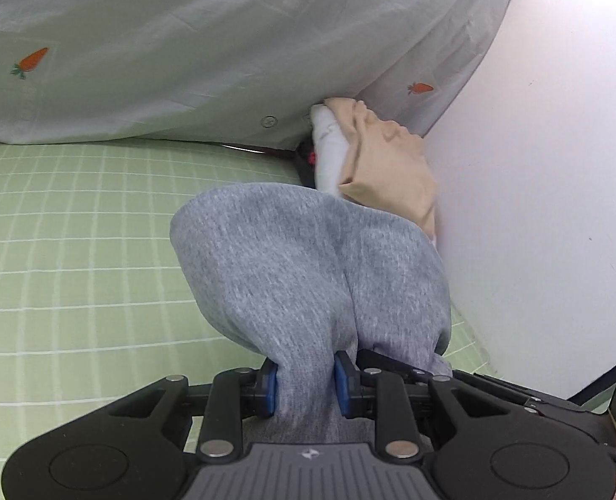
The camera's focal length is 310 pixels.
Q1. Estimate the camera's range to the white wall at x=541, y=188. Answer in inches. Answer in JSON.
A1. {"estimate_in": 16.6}

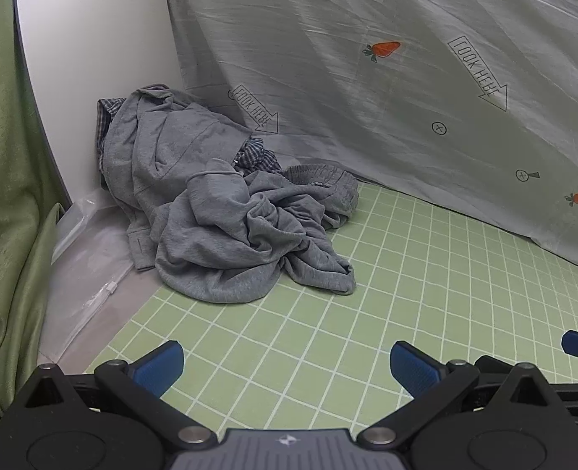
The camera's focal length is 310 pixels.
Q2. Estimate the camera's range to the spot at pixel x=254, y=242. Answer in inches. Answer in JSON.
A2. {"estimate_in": 15.8}

